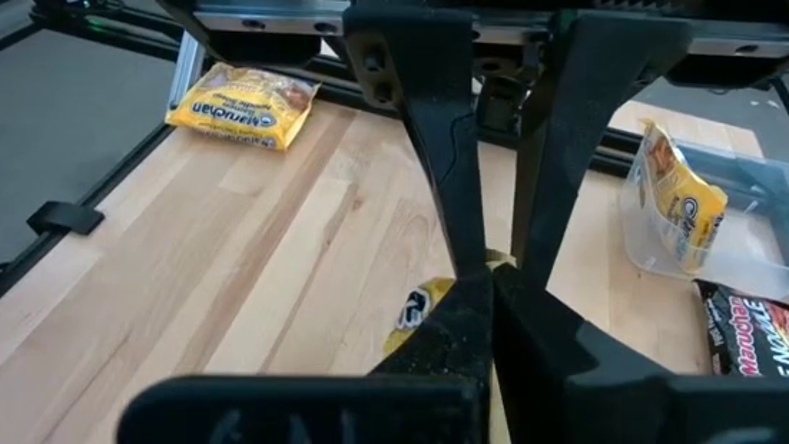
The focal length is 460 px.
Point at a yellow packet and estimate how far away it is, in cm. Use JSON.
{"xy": [245, 105], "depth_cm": 52.8}
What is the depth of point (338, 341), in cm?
39.2
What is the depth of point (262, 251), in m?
0.44
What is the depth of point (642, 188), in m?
0.49
